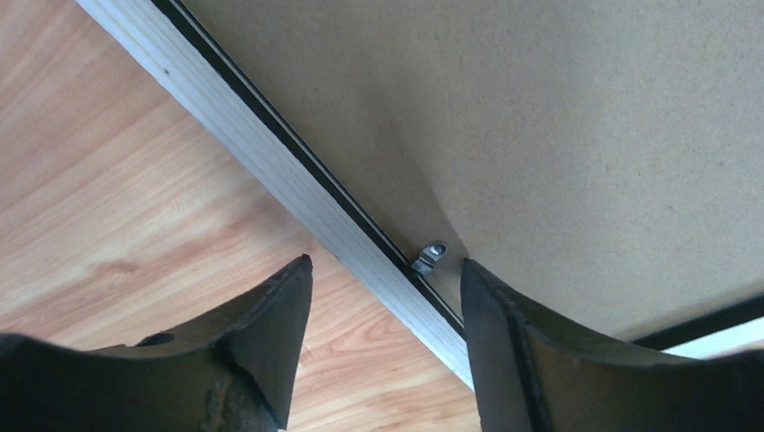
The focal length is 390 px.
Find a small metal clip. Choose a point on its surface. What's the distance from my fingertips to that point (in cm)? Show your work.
Where the fingertips would meet: pixel (385, 265), depth: about 14.9 cm
Small metal clip: pixel (433, 252), depth: about 15.1 cm
Ahead = object depth - fingertip depth = 15.1 - 14.9 = 0.2 cm
Right of the fingertips: about 1.9 cm
Down from the fingertips: about -0.5 cm
Distance = sqrt(ahead^2 + right^2 + down^2) = sqrt(0.2^2 + 1.9^2 + (-0.5)^2) = 2.0 cm
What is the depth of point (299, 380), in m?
0.214
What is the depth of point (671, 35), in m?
0.107
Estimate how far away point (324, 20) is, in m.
0.107
